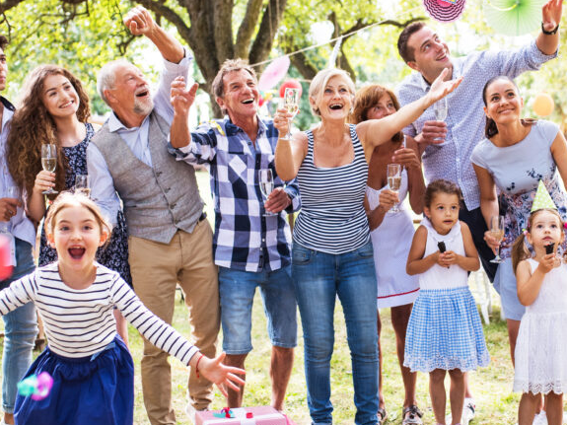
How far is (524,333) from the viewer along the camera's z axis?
3.74 m

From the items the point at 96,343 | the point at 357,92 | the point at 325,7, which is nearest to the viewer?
the point at 96,343

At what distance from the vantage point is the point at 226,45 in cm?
929

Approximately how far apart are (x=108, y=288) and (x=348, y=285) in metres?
1.23

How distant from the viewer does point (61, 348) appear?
313 centimetres

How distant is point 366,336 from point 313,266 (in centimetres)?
42

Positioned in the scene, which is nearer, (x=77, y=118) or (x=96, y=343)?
(x=96, y=343)

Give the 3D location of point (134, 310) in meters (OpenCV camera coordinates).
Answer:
(-0.54, 0.35, 3.10)

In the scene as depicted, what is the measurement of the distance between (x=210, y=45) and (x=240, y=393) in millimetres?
6042

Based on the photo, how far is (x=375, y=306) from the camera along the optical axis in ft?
13.0

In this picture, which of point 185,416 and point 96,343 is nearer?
point 96,343

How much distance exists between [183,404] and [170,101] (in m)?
2.12

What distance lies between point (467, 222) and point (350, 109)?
85 centimetres

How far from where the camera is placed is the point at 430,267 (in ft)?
12.9

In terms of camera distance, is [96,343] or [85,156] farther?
[85,156]

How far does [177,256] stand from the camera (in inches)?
152

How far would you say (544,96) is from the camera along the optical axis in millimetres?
9172

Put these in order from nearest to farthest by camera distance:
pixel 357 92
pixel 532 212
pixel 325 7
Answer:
pixel 532 212
pixel 357 92
pixel 325 7

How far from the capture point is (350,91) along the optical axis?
3.81 metres

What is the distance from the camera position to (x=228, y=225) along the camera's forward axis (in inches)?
152

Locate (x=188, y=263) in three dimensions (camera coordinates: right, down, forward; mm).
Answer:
(-431, 235, 3889)

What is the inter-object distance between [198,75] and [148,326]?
21.4m

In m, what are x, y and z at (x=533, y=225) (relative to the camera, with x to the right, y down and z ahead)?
(1.12, 0.06, 3.68)
